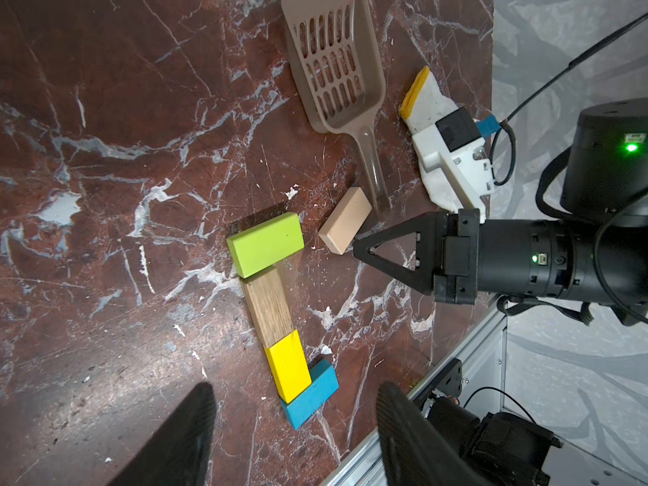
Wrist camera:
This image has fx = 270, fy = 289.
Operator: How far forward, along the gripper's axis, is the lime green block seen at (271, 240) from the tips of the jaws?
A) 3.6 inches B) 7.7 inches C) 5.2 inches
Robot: C)
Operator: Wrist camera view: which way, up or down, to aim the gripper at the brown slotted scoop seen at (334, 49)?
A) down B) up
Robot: B)
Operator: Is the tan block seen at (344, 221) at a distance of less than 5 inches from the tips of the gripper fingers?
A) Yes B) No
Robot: B)
